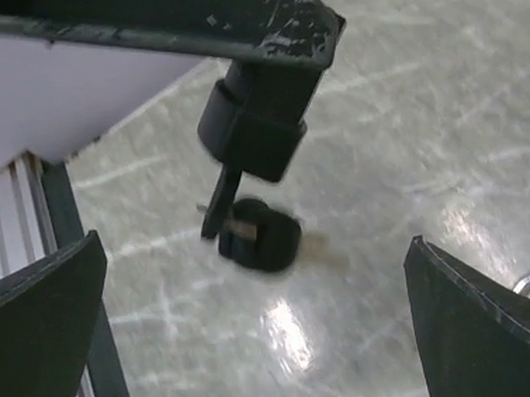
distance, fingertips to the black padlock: 5.9cm
